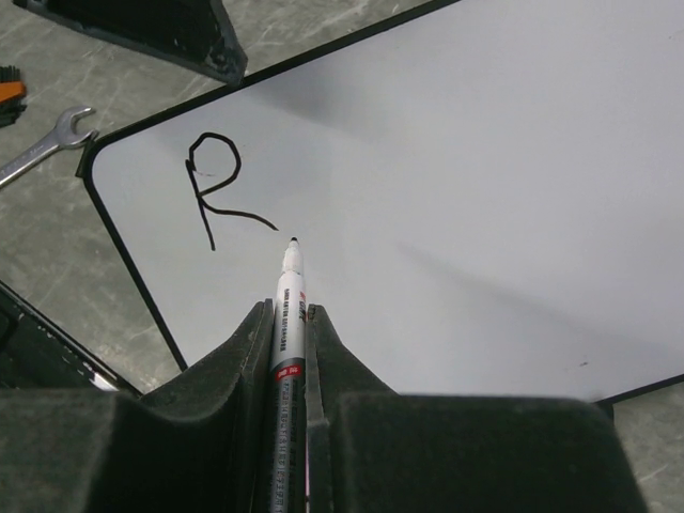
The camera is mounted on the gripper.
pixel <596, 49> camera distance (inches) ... 10.7
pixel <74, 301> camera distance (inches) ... 17.4
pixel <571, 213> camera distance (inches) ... 11.9
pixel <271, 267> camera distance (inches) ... 11.7
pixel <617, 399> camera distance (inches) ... 13.9
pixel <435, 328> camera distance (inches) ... 12.6
